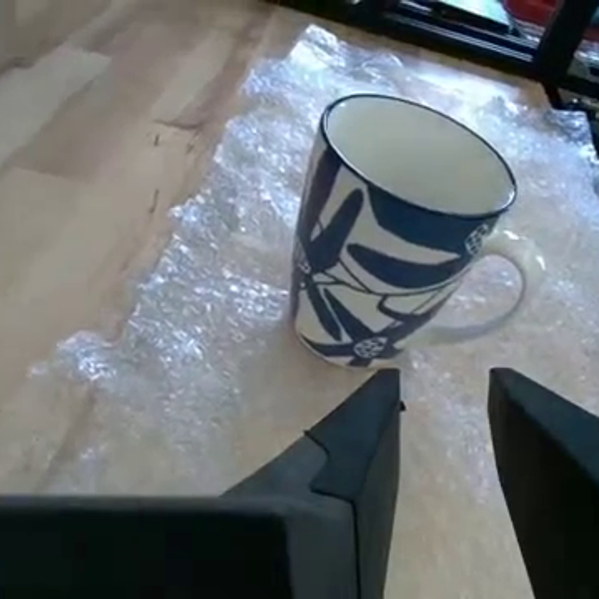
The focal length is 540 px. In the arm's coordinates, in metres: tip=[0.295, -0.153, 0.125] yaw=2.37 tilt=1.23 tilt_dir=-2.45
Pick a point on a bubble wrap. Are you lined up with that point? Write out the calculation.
Bubble wrap: at (178, 285)
Going straight down, the gripper lands: below the picture
Offset right in the picture ~ -0.084 m
Offset up in the picture ~ 0.140 m
Picture right, in the arm's axes = (cos(yaw), sin(yaw)) = (cos(2.37), sin(2.37)) = (-0.717, 0.697)
Picture up, in the arm's axes = (-sin(yaw), cos(yaw)) = (-0.697, -0.717)
Move = offset right * picture right + offset up * picture up = -0.084 * (-0.717, 0.697) + 0.140 * (-0.697, -0.717) = (-0.037, -0.159) m
Target = tip + move = (0.295, -0.153) + (-0.037, -0.159) = (0.258, -0.312) m
Length of the move = sqrt((-0.037)**2 + (-0.159)**2) = 0.163 m
Lined up (within 0.02 m)? 0.163 >= 0.02, so no
